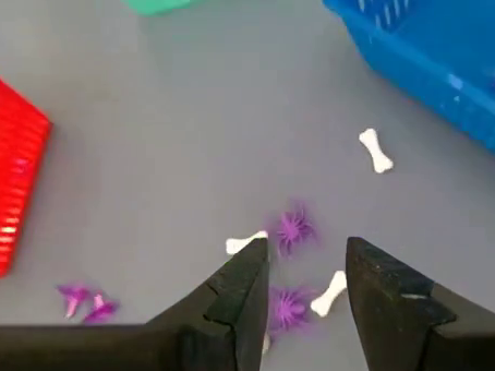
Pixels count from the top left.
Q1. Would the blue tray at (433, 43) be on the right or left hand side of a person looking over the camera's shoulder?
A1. right

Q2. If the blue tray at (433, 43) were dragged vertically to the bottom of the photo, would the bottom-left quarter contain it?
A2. no

